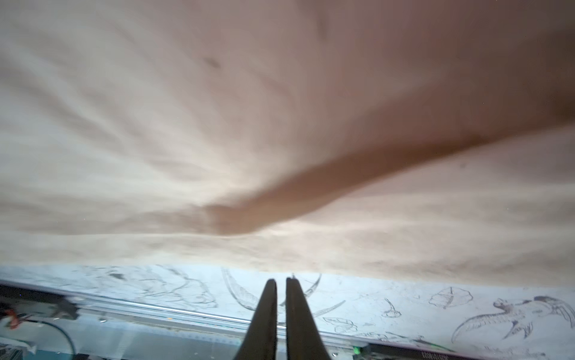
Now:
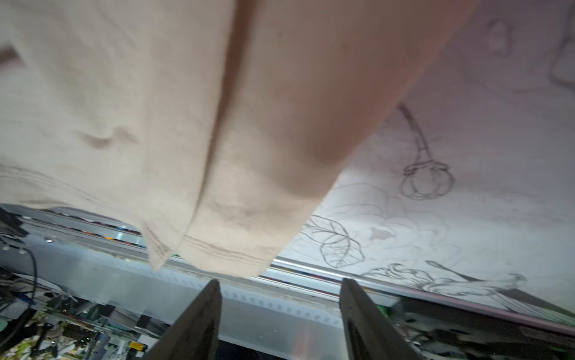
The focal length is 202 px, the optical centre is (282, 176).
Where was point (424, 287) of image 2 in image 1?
[382, 339]
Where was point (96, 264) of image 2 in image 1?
[128, 331]
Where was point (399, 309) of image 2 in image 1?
[368, 350]
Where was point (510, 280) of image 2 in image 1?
[418, 337]
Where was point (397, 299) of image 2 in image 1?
[367, 344]
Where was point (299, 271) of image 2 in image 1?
hidden
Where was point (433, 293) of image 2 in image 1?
[385, 341]
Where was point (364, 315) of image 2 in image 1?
on the gripper
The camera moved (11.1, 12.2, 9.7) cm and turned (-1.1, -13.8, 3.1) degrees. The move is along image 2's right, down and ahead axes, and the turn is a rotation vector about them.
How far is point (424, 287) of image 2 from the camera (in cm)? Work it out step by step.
In image 1: (382, 339)
Lens distortion: small, but non-square pixels can throw off triangulation
Estimated depth ≈ 14.6 cm
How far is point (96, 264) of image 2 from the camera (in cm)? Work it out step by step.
In image 1: (128, 331)
Lens distortion: small, but non-square pixels can throw off triangulation
Estimated depth ≈ 28.4 cm
